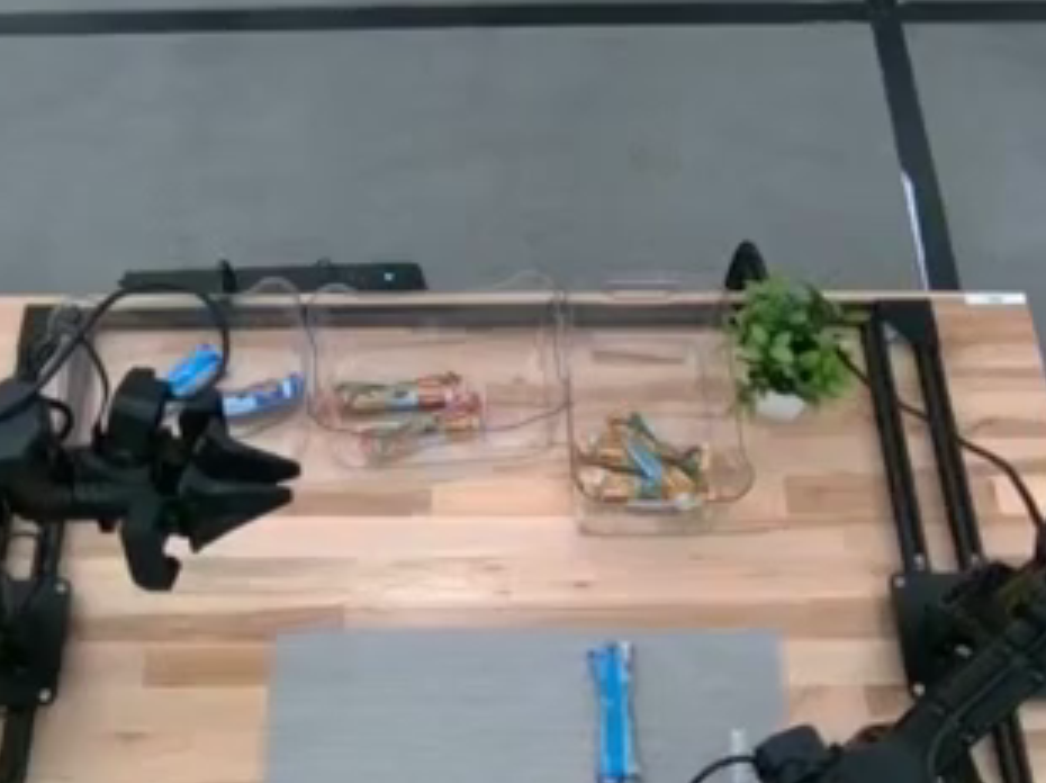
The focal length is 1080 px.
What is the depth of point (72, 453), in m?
0.78
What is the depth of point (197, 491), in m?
0.75
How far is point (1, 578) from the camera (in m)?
0.94
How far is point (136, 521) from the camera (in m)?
0.70
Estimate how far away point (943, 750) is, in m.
0.69
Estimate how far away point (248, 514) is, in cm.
77.3
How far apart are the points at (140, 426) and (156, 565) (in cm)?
9.8
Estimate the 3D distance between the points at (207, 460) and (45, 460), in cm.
12.1
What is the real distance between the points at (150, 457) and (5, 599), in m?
0.26
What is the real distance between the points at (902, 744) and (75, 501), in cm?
59.1
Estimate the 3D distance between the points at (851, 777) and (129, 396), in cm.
55.1
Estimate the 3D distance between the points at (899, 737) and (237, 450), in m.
0.50
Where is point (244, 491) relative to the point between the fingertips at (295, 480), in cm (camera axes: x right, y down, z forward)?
-3.2, 0.7, -2.6
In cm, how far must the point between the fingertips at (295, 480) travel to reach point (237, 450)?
5.2
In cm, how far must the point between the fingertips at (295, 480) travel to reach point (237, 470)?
5.3
